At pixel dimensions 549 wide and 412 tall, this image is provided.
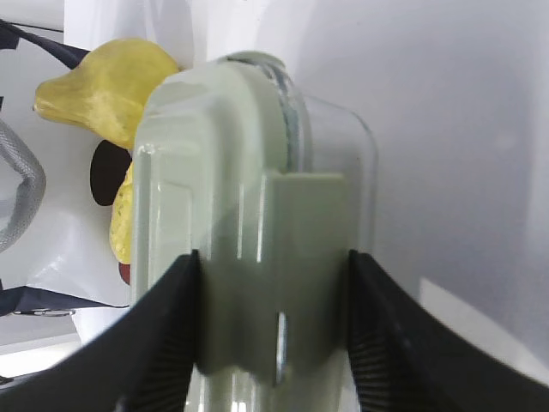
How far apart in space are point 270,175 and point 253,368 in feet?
0.144

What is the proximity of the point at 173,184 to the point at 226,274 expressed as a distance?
4.0cm

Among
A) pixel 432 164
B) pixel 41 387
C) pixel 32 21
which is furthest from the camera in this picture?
pixel 32 21

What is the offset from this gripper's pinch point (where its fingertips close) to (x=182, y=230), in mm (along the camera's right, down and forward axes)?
(-26, -14, 1)

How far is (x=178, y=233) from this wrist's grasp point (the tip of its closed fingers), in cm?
3.1

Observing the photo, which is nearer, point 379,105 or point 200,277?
point 200,277

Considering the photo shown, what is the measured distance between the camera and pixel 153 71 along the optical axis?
0.279 meters

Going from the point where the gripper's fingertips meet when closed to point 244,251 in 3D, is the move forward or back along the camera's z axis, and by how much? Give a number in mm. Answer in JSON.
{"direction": "back", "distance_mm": 25}

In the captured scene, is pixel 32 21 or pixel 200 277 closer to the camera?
pixel 200 277

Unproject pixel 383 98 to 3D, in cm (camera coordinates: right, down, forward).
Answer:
(3.6, -3.1, 14.2)

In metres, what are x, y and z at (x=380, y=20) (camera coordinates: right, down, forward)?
(0.035, -0.057, 0.143)

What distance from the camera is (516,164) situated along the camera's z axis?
107 mm

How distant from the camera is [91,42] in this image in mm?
562

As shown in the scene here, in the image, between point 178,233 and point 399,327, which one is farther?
point 178,233

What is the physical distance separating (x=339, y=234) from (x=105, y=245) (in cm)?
29.3

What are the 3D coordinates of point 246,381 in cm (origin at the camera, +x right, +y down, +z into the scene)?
(-0.7, 4.4, 9.7)

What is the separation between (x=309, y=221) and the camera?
3.75 inches

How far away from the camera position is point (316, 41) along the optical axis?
0.171m

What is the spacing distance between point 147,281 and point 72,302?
0.268 meters

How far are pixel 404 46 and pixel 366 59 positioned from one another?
1.7 cm

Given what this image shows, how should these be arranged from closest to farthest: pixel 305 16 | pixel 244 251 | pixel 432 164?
pixel 244 251, pixel 432 164, pixel 305 16

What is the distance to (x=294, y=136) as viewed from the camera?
0.330ft

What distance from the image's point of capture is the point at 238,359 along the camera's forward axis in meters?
0.099

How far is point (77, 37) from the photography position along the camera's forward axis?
0.653m

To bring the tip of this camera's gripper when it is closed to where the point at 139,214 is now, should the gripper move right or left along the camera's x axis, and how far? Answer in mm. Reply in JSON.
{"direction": "left", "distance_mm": 47}

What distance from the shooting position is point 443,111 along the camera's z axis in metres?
0.123

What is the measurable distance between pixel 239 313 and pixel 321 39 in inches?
4.59
